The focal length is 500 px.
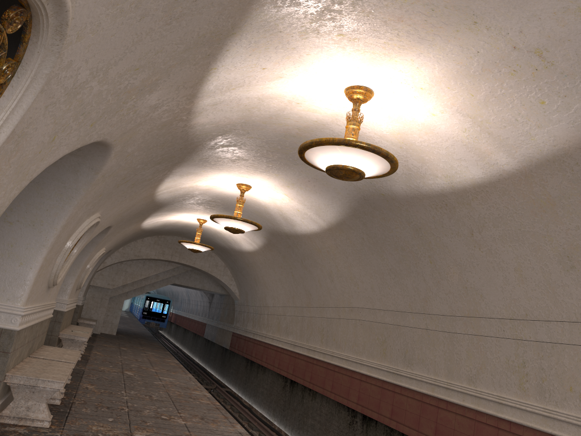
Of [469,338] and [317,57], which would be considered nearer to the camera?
[317,57]

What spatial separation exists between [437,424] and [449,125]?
14.3 ft

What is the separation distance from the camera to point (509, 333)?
6142 millimetres

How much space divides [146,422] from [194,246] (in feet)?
24.1

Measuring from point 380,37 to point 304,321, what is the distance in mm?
9461

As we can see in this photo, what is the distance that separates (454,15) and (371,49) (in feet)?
2.62

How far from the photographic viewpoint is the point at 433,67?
4472mm

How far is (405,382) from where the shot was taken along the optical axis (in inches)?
318

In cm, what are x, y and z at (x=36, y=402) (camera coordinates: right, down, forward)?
(-281, 205, 557)

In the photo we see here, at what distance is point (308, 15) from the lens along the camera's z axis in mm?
3715

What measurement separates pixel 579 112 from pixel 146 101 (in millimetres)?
3566

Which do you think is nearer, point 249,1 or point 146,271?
point 249,1

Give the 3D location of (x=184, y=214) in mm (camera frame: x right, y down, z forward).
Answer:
(-2836, -99, 13486)

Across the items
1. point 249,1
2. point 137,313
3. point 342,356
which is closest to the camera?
point 249,1

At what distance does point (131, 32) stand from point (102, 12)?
44cm

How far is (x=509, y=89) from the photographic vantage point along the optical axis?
14.3 feet

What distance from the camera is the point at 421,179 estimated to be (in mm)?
6375

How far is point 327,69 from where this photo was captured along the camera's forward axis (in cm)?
475

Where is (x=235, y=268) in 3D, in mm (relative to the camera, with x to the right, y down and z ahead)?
(-1980, 1797, 18006)

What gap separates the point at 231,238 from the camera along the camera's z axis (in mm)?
15205

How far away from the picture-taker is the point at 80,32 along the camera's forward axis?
236cm

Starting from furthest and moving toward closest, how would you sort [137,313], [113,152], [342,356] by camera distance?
[137,313] → [342,356] → [113,152]

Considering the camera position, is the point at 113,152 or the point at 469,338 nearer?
the point at 113,152
